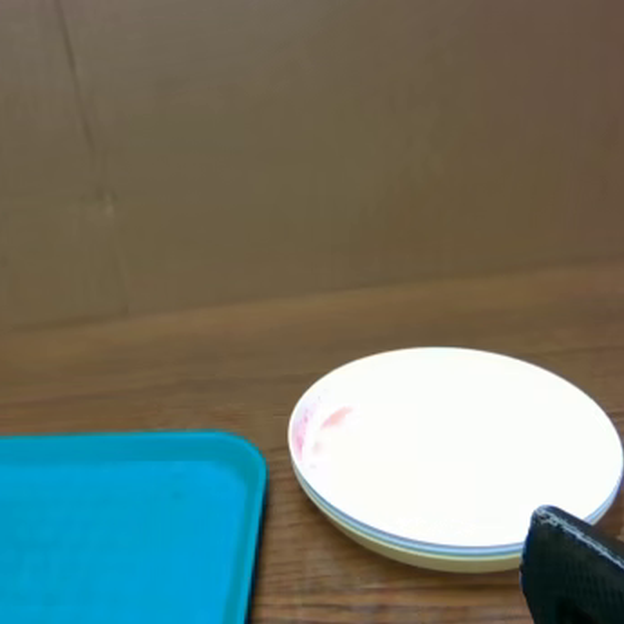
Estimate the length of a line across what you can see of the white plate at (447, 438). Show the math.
Physical size ≈ 17.8 cm
Edge pixels: (292, 451), (621, 451)
Size in pixels = 621 - 292 = 329 px
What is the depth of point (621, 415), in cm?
37.9
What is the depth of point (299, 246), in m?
0.604
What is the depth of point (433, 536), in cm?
30.9
